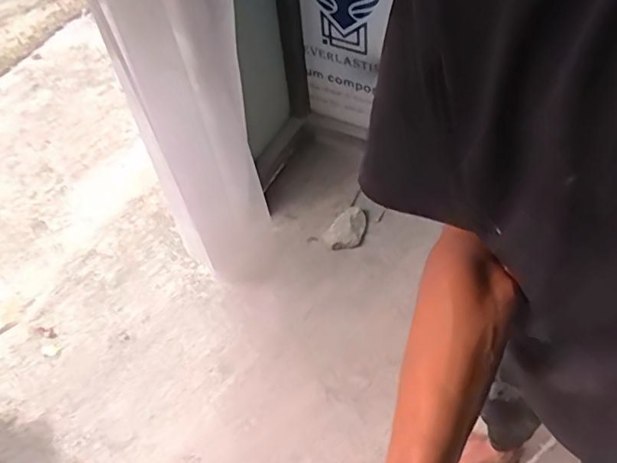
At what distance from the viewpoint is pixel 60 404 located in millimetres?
1526

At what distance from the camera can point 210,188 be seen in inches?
47.43

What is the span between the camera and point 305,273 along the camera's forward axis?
1.697 m

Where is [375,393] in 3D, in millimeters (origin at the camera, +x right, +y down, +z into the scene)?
(185, 444, 1465)

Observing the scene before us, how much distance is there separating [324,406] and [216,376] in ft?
1.045

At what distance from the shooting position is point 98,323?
1.674 meters

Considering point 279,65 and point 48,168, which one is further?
point 48,168

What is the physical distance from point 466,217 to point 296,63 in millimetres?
1497

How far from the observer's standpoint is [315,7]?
1614mm

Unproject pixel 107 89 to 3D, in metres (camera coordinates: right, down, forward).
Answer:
(-0.910, -0.644, 2.504)

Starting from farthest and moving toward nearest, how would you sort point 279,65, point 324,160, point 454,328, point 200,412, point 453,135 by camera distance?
point 324,160
point 279,65
point 200,412
point 454,328
point 453,135

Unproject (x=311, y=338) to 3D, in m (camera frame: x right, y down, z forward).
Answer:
(0.012, 0.314, 1.583)

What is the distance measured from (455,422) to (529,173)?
18.5cm

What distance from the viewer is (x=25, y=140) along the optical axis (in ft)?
7.292

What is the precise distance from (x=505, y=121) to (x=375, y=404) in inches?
51.41

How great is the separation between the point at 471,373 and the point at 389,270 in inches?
53.03

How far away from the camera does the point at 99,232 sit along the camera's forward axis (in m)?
1.949

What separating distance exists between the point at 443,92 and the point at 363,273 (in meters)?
1.453

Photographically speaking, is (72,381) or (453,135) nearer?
(453,135)

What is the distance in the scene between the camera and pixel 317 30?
167.2 cm

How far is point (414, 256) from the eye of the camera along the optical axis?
174.2 centimetres

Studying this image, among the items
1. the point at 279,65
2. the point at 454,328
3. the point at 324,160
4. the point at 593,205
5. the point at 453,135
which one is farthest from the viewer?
the point at 324,160

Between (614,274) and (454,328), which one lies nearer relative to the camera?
(614,274)
